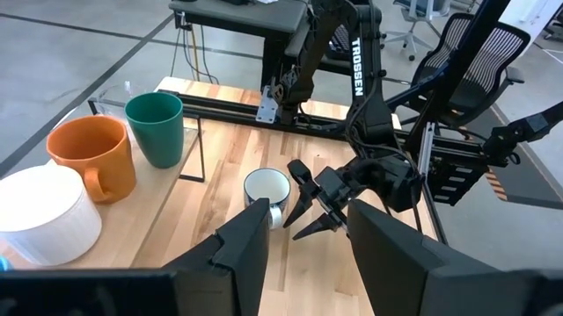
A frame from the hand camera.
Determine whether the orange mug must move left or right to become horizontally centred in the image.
right

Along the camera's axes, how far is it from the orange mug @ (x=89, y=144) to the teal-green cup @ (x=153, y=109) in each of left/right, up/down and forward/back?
right by 2.5 inches, up by 2.3 inches, forward by 2.2 inches

